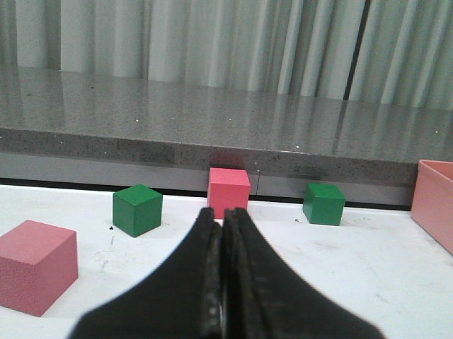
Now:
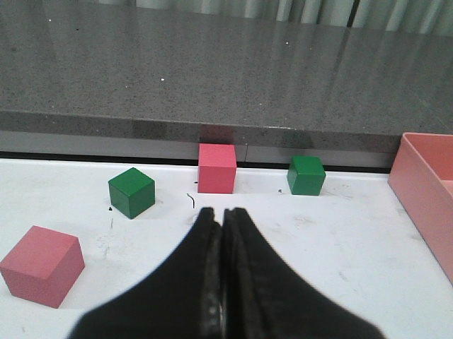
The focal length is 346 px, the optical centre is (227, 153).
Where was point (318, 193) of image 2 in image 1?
[338, 223]
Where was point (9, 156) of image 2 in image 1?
[8, 182]
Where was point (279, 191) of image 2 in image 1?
[296, 220]
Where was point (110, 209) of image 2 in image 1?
[111, 228]
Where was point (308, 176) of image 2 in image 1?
[326, 201]
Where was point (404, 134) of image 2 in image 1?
[421, 161]
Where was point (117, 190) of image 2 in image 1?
[121, 201]
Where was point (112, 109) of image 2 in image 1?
[123, 133]
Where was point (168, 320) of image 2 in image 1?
on the gripper
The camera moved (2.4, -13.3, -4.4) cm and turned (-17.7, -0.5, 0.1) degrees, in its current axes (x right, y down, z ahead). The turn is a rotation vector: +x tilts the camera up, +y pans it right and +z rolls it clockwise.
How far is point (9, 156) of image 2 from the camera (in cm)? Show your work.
Same point in image 1: (8, 182)
Lens distortion: small
Corrected for the turn = (8, 182) rotated by (17.7, 0.5, -0.1) degrees = (7, 74)
Parallax in y = 74 − 156 = -82 px
Pixels from centre = 74 − 153 = -79 px
Depth = (focal length × move down − pixels from centre × move ahead) / parallax = (346 × (-13.3) − (-79) × (-4.4)) / (-82) = (-4601.8 − 347.6) / (-82) = -4949.4 / (-82) = 60.4 cm
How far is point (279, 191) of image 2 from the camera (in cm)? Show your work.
Same point in image 1: (296, 220)
Lens distortion: small
Corrected for the turn = (296, 220) rotated by (17.7, 0.5, -0.1) degrees = (298, 112)
Parallax in y = 112 − 191 = -79 px
Pixels from centre = 112 − 153 = -41 px
Depth = (focal length × move down − pixels from centre × move ahead) / parallax = (346 × (-13.3) − (-41) × (-4.4)) / (-79) = (-4601.8 − 180.4) / (-79) = -4782.2 / (-79) = 60.5 cm
